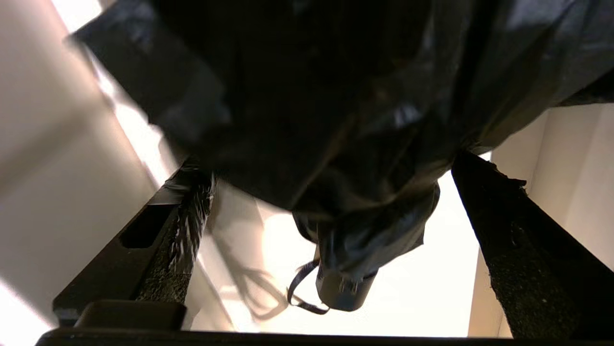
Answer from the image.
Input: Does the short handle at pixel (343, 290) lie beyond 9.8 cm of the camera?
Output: yes
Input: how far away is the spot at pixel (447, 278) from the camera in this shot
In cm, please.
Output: 25.1 cm
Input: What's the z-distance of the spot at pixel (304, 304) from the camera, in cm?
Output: 27.0 cm
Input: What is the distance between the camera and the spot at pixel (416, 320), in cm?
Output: 28.4 cm
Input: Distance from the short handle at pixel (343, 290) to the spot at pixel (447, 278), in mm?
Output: 112 mm
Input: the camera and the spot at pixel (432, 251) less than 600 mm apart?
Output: yes
